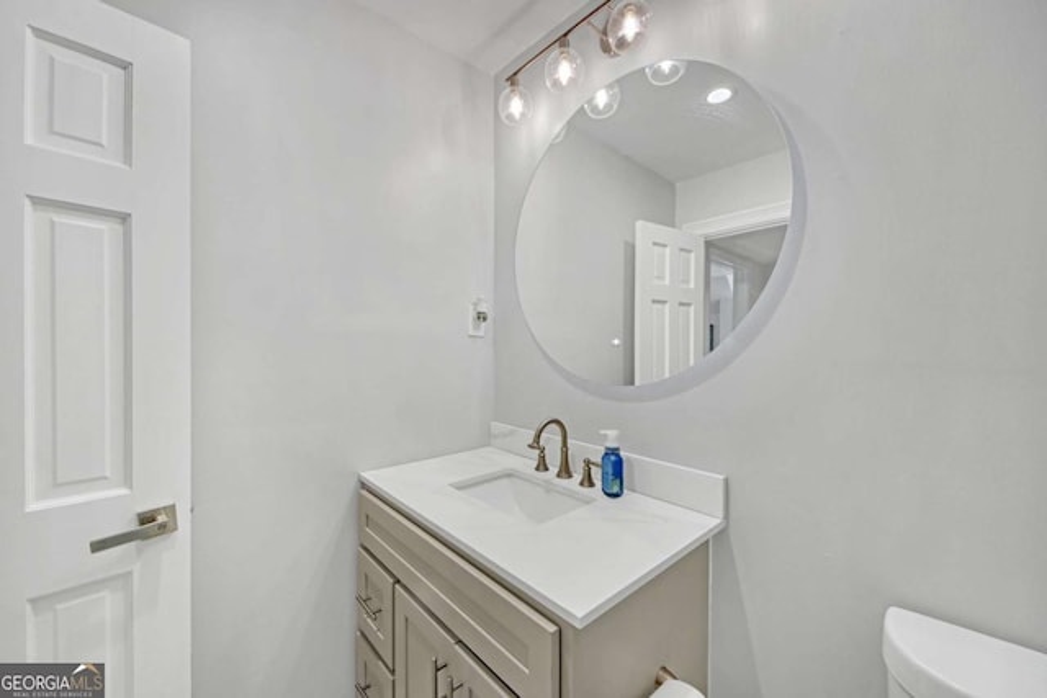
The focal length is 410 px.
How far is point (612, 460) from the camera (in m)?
1.202
